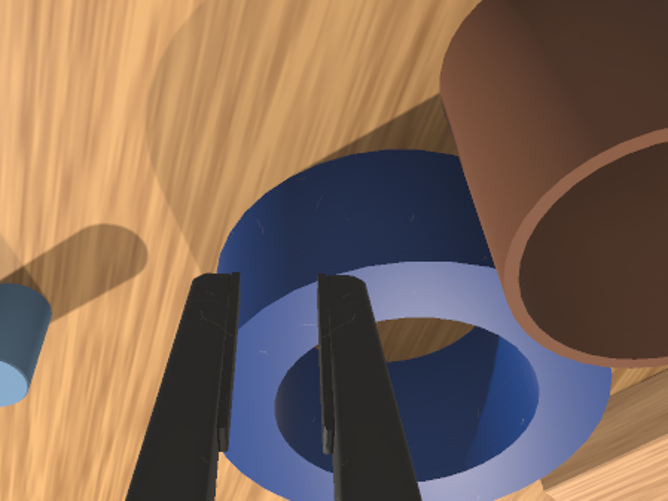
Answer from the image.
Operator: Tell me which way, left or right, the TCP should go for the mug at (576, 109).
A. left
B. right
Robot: B.
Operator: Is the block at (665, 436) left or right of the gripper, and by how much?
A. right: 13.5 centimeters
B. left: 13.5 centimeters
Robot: A.
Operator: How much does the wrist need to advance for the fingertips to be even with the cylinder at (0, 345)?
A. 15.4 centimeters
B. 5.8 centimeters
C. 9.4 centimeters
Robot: C.
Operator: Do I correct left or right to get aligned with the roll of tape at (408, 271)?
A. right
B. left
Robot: A.
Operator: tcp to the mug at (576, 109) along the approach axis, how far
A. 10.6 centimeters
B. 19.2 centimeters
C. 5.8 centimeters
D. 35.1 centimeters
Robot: C.
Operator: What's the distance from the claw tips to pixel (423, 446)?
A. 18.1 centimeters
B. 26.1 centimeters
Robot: A.
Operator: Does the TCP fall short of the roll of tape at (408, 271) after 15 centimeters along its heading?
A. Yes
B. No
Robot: B.
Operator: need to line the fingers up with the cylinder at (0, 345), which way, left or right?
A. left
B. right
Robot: A.
